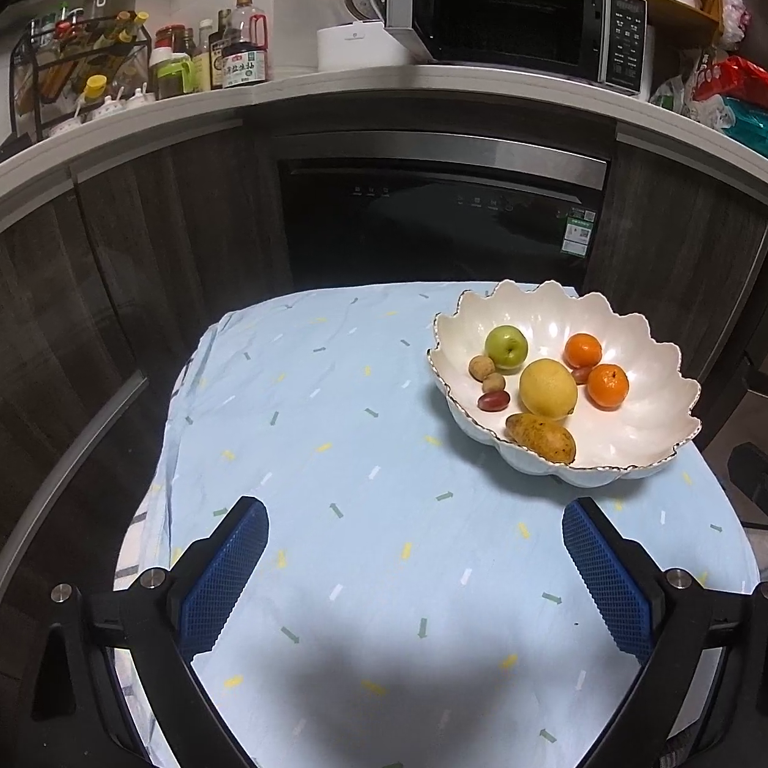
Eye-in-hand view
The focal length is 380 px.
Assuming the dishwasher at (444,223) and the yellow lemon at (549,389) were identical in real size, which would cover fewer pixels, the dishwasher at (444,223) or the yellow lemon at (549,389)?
the dishwasher
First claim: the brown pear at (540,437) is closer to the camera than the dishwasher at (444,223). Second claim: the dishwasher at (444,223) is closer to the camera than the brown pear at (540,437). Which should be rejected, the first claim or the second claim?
the second claim
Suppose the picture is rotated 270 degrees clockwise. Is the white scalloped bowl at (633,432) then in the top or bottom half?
top
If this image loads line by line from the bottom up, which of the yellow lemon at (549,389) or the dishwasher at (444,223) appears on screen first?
the yellow lemon
